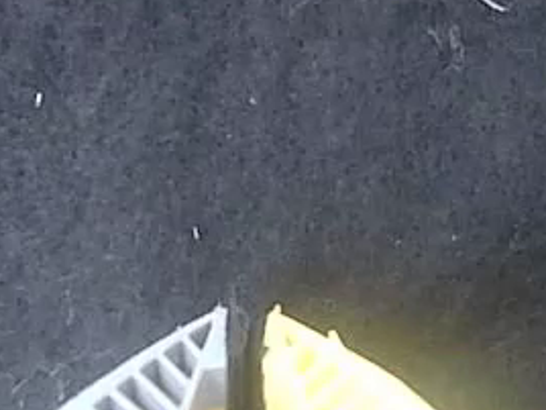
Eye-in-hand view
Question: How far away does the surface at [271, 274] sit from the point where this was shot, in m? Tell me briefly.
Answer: The surface at [271, 274] sits 0.134 meters from the camera.

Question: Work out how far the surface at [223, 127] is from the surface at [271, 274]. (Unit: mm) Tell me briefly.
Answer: Measured point to point, the surface at [223, 127] and the surface at [271, 274] are 22 millimeters apart.

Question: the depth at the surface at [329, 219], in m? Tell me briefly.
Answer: From where the picture was taken, the surface at [329, 219] is about 0.133 meters away.

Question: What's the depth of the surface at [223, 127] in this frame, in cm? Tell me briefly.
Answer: Measured from the camera, the surface at [223, 127] is 13.5 centimeters away.

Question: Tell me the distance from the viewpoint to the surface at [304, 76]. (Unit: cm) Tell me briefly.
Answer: In this image, the depth of the surface at [304, 76] is roughly 13.4 centimeters.

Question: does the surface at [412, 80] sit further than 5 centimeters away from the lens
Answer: Yes.

